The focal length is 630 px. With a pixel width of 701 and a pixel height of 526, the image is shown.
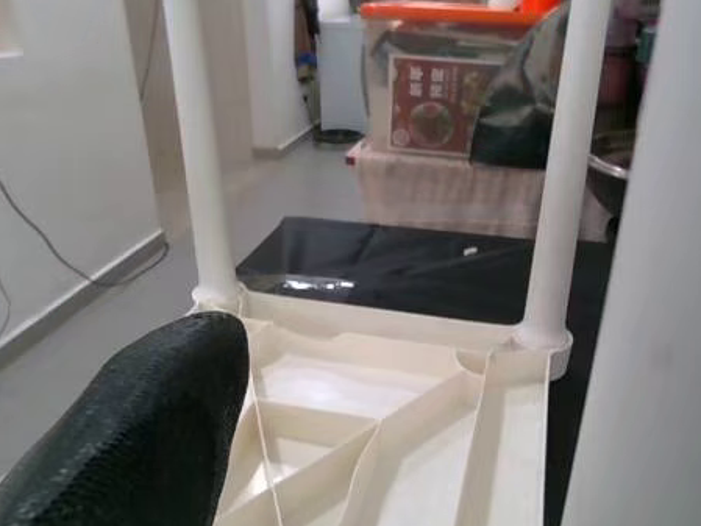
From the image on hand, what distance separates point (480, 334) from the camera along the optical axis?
56.8 cm

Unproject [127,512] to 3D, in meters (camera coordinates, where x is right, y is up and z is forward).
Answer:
(-0.023, -0.026, 0.068)

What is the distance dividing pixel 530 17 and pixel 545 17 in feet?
0.084

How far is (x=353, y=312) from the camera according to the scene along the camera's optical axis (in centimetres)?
59.7

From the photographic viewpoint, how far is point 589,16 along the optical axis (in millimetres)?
425

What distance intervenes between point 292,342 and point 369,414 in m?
0.113

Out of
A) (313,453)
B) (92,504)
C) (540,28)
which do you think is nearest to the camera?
(92,504)

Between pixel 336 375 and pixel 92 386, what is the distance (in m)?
0.460

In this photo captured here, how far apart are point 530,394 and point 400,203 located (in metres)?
0.746

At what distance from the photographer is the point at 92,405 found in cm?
7.6

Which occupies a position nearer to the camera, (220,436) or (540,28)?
(220,436)

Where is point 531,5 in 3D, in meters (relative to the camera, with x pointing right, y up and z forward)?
(0.314, 0.443, 1.065)

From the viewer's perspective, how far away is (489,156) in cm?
112.1

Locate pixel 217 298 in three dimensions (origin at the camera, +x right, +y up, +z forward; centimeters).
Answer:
(-12.2, -3.4, 60.7)

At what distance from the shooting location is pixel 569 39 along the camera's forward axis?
1.450 ft

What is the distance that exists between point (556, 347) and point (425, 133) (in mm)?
707

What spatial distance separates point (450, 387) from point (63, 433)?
0.456m

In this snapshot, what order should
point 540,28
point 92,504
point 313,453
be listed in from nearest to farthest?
1. point 92,504
2. point 313,453
3. point 540,28

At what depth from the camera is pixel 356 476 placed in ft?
1.356

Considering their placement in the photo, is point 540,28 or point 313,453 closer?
point 313,453

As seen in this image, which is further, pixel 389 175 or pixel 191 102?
pixel 389 175

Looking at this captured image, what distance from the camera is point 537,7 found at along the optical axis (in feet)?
3.485

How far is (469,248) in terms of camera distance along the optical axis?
0.813 meters
